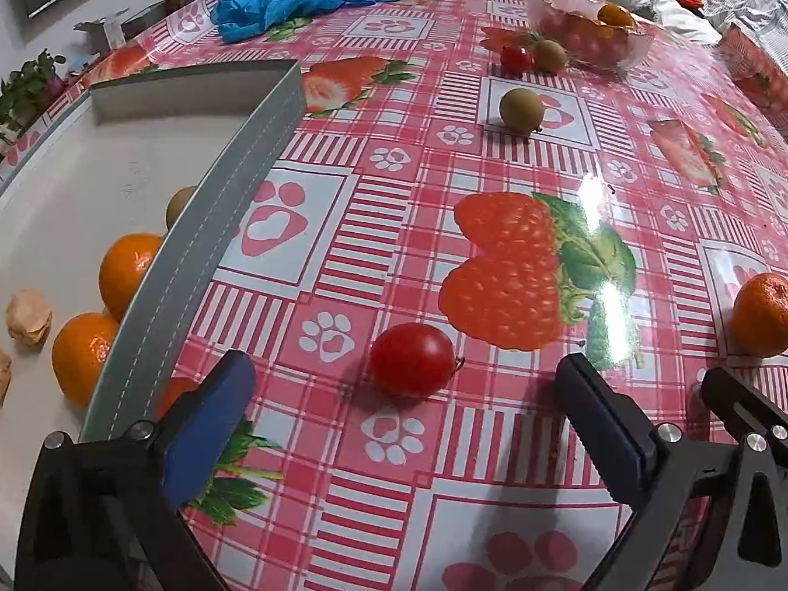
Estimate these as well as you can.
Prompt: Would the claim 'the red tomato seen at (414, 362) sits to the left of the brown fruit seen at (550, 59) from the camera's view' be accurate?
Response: yes

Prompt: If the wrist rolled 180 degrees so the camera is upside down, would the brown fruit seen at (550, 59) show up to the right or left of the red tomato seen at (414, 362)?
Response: left

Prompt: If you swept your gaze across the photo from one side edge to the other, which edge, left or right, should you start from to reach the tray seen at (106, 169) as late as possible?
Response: right

